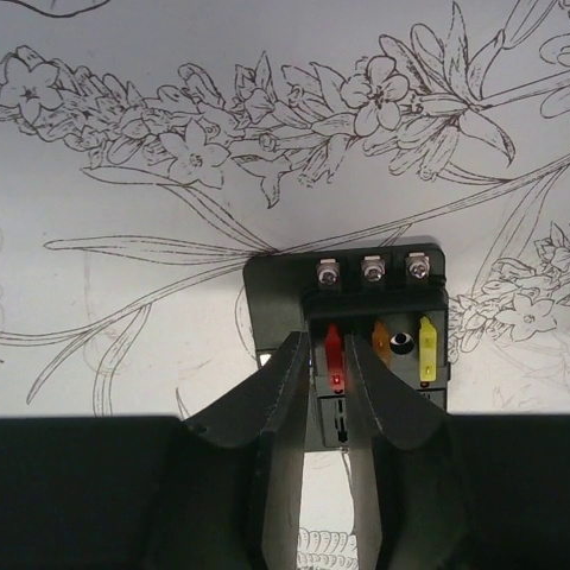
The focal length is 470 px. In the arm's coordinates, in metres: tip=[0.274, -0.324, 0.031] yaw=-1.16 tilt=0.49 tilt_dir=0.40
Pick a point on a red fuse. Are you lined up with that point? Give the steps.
Red fuse: at (333, 347)
Going straight down, the gripper lands at: (311, 332)
Offset right in the image ~ 0.007 m
Offset up in the image ~ -0.003 m
Image right, in the arm's axes = (cos(yaw), sin(yaw)) = (cos(-1.16), sin(-1.16)) = (0.399, -0.917)
Image up, in the arm's axes = (-sin(yaw), cos(yaw)) = (0.917, 0.399)
Move = offset right * image right + offset up * image up = 0.007 * (0.399, -0.917) + (-0.003) * (0.917, 0.399) = (0.000, -0.008) m
Target = tip + move = (0.274, -0.324) + (0.000, -0.008) = (0.274, -0.332) m
Length of the move = sqrt(0.000**2 + (-0.008)**2) = 0.008 m
Lined up (within 0.02 m)? 0.008 < 0.02, so yes
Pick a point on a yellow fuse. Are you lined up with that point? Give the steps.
Yellow fuse: at (425, 349)
Going straight down, the gripper lands at: (311, 332)
Offset right in the image ~ 0.037 m
Offset up in the image ~ -0.004 m
Image right, in the arm's axes = (cos(yaw), sin(yaw)) = (cos(-1.16), sin(-1.16)) = (0.399, -0.917)
Image up, in the arm's axes = (-sin(yaw), cos(yaw)) = (0.917, 0.399)
Move = offset right * image right + offset up * image up = 0.037 * (0.399, -0.917) + (-0.004) * (0.917, 0.399) = (0.011, -0.036) m
Target = tip + move = (0.274, -0.324) + (0.011, -0.036) = (0.285, -0.360) m
Length of the move = sqrt(0.011**2 + (-0.036)**2) = 0.038 m
Lined up (within 0.02 m)? 0.038 >= 0.02, so no
